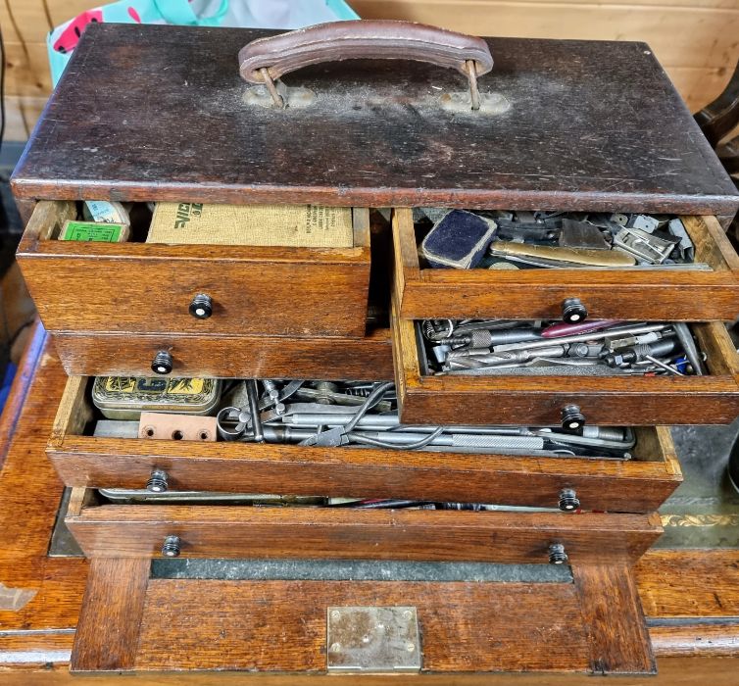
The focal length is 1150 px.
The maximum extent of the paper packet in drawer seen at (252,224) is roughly 11.2 centimeters.
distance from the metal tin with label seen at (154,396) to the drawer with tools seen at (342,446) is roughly 12.3 centimeters
